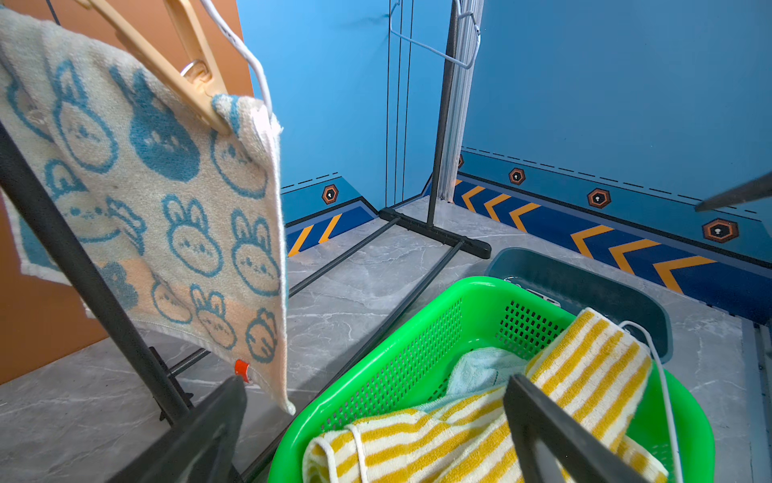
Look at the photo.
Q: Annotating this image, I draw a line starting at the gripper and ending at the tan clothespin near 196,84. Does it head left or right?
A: left
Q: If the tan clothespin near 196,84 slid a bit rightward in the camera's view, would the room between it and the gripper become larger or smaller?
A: smaller
